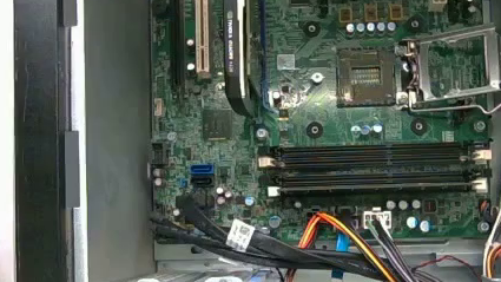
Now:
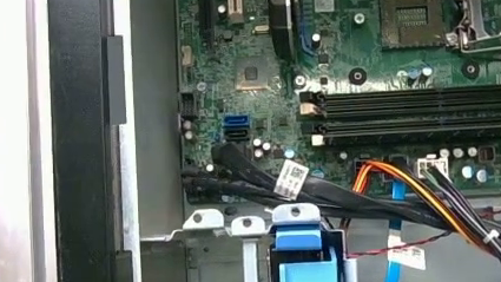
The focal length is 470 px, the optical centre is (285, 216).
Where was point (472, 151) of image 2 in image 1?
[416, 203]
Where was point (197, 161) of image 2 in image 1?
[166, 204]
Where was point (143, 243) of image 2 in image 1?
out of view
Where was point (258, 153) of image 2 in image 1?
[221, 201]
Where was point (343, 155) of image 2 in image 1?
[297, 204]
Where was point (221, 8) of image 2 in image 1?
[190, 66]
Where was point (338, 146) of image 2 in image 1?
[294, 196]
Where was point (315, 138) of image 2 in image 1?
[271, 190]
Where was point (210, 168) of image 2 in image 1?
[176, 212]
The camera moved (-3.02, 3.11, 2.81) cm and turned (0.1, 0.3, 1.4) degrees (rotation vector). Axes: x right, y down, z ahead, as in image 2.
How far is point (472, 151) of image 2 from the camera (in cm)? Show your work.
Match in image 1: (416, 203)
Lens distortion: small
With the camera's turn undone = (416, 203) rotated by (-0.1, -0.3, -1.4) degrees = (413, 201)
Disparity in x = 413 - 472 = -59 px
Pixels from centre = 413 - 285 = 128 px
Depth = (focal length * move right - pixels from centre * move ahead) / disparity = (470 * (-3.02) - 128 * 2.81) / (-59) = (-1419.4 - 359.68) / (-59) = -1779.08 / (-59) = 30.2 cm
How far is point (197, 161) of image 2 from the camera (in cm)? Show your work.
Match in image 1: (166, 204)
Lens distortion: small
With the camera's turn undone = (166, 204) rotated by (-0.1, -0.3, -1.4) degrees = (163, 208)
Disparity in y = 208 - 161 = 47 px
Pixels from centre = 208 - 216 = -8 px
Depth = (focal length * move down - pixels from centre * move ahead) / disparity = (470 * 3.11 - (-8) * 2.81) / 47 = (1461.7 - (-22.48)) / 47 = 1484.18 / 47 = 31.6 cm
